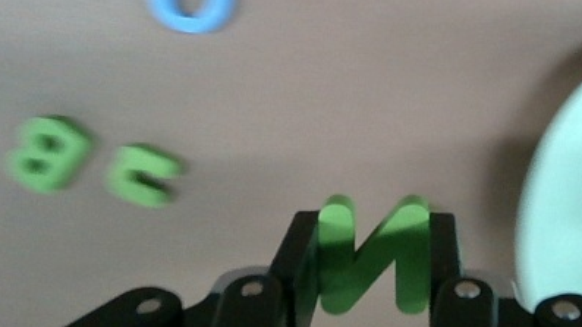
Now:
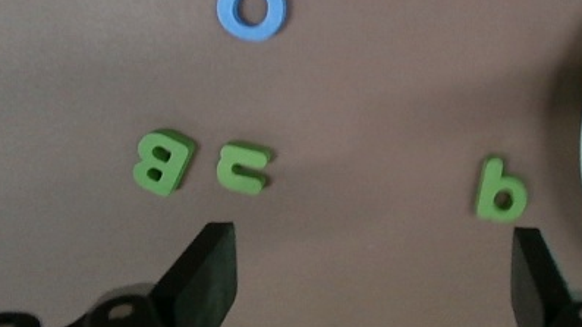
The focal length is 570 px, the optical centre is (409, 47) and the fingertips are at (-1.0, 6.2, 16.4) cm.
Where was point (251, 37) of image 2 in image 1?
[184, 28]
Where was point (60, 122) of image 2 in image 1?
out of view
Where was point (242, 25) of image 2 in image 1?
[177, 13]
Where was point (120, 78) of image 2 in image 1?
[21, 49]
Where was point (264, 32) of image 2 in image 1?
[200, 26]
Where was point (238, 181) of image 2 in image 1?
[134, 189]
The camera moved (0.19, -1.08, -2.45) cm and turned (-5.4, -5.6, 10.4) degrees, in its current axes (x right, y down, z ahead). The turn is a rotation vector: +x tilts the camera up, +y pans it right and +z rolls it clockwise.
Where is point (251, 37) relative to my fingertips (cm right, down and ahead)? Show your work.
Match in image 1: (184, 28)
Lens distortion: small
Without the rotation = (184, 28) rotated by (5.4, 5.6, -10.4) degrees = (241, 11)
Parallax in y = 11 - 37 = -26 px
Pixels from centre = 11 - 47 = -36 px
Depth = (focal length * move down - pixels from centre * move ahead) / parallax = (570 * (-1.08) - (-36) * (-2.45)) / (-26) = (-615.6 - 88.2) / (-26) = -703.8 / (-26) = 27.1 cm
Right of the camera = (x - centre x) * depth / focal length = (251 - 409) * 27.1 / 570 = -7.5 cm
Down from the camera = (y - centre y) * depth / focal length = (37 - 47) * 27.1 / 570 = -0.5 cm
From the fingertips = (right, down, depth) - fingertips = (-7.5, -0.5, 27.1) - (-1.0, 6.2, 16.4) = (-6.5, -6.7, 10.7) cm
Is that point where the fingertips would close? no
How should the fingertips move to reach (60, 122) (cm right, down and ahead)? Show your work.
Match in image 1: out of view, so can't triangulate
Estimated depth ≈ 29.5 cm
Right of the camera = (x - centre x) * depth / focal length = (60 - 409) * 29.5 / 570 = -18.1 cm
Down from the camera = (y - centre y) * depth / focal length = (122 - 47) * 29.5 / 570 = 3.9 cm
From the fingertips = (right, down, depth) - fingertips = (-18.1, 3.9, 29.5) - (-1.0, 6.2, 16.4) = (-17.1, -2.3, 13.1) cm
Is that point where the fingertips would close? no
